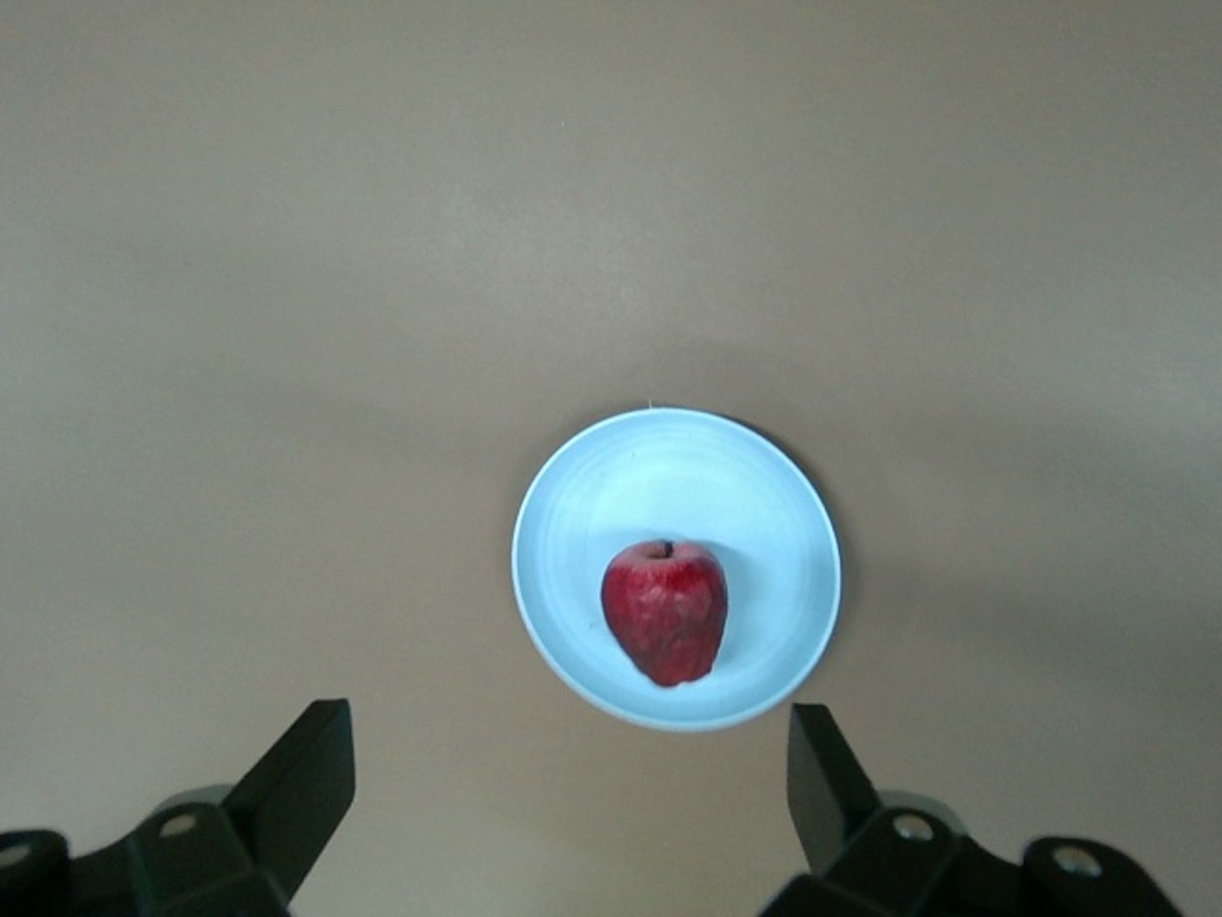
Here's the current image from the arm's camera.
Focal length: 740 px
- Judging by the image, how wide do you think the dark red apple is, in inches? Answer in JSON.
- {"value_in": 2.7}
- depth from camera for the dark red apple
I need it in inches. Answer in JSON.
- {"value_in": 16.1}
